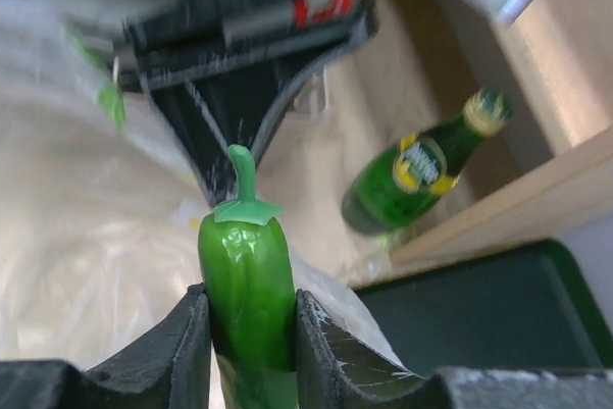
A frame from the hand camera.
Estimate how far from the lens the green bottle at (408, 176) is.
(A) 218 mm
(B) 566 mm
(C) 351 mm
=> (C) 351 mm
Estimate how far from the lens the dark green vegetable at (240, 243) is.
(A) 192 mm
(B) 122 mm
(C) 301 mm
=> (B) 122 mm
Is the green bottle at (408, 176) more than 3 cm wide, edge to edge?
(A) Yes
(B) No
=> (A) Yes
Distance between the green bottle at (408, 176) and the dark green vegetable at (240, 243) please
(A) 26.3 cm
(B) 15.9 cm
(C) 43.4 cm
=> (A) 26.3 cm
